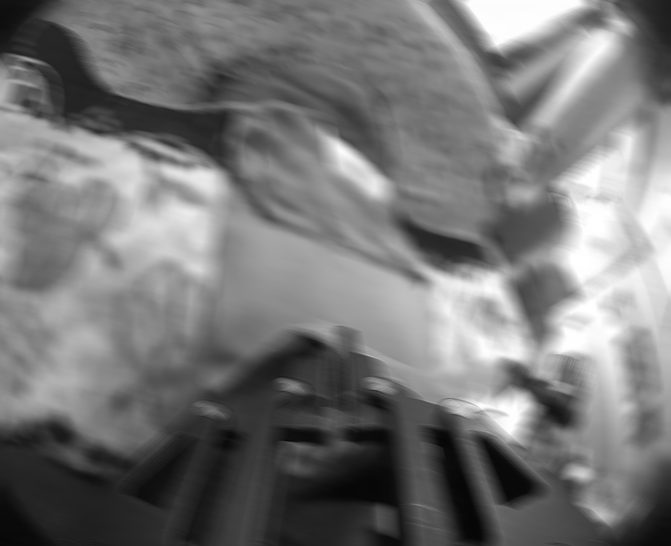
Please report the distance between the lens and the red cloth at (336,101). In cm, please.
~37.5 centimetres

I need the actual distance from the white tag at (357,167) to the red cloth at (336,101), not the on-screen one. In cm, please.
~12.6 centimetres

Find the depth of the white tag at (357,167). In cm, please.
~41.6 centimetres

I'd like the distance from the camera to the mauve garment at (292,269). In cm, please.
~27.4 centimetres

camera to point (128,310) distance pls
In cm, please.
~14.6 centimetres

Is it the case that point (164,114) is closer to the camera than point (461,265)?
Yes

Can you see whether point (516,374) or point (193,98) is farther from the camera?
Point (193,98)

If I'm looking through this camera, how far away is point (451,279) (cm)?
~68.9 centimetres

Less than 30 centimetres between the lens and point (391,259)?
No

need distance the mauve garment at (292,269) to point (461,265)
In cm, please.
~61.7 centimetres

